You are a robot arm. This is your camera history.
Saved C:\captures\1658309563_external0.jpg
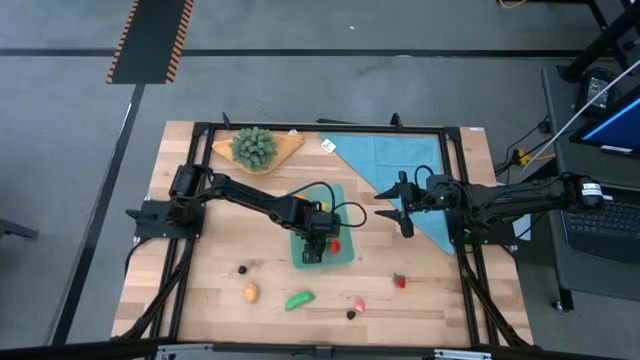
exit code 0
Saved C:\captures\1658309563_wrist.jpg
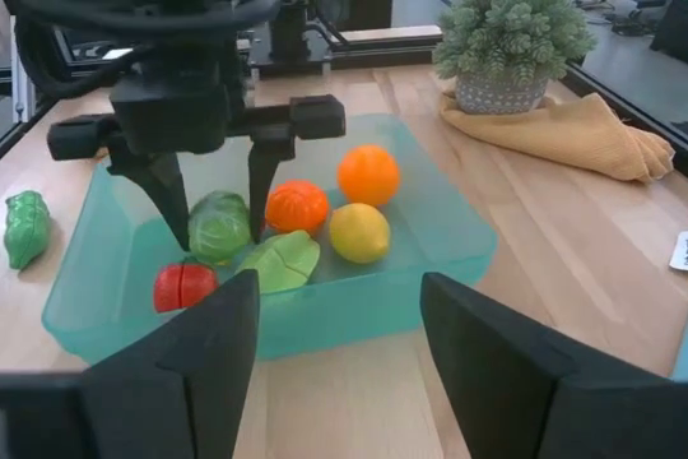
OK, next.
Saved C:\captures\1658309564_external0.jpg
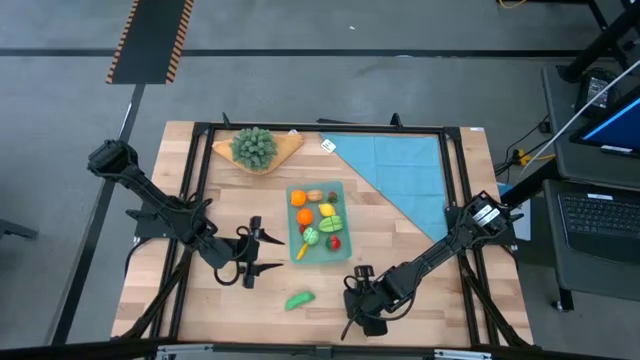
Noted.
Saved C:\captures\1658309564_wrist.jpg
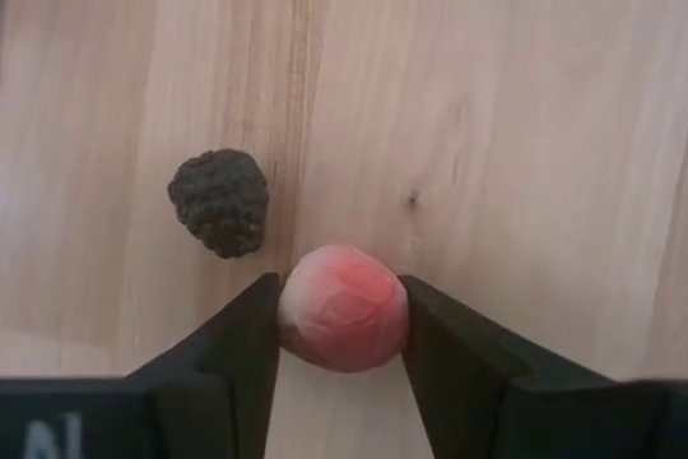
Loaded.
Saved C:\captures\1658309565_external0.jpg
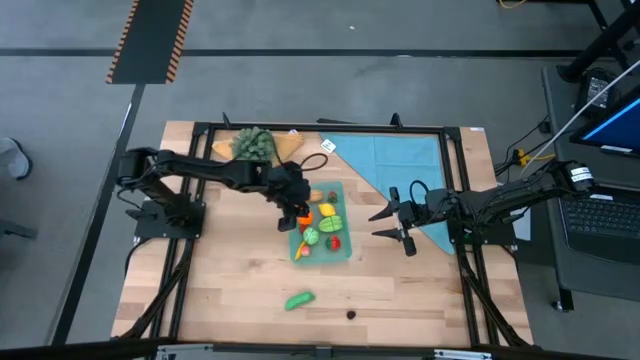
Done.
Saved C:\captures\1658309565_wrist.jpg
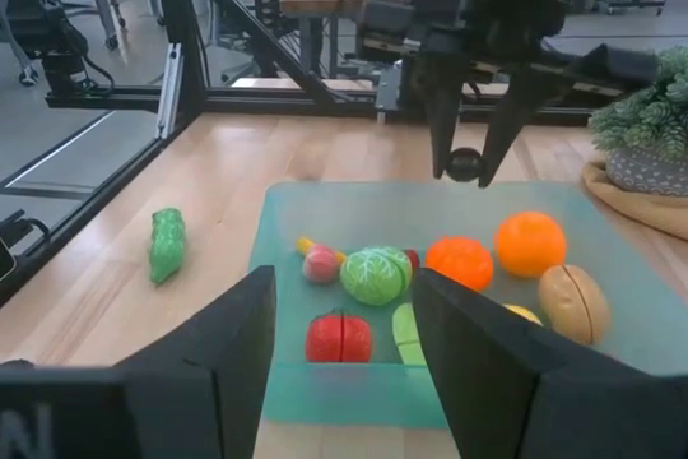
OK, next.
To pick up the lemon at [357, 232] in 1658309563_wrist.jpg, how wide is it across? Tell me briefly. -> 4.4 cm, roughly.
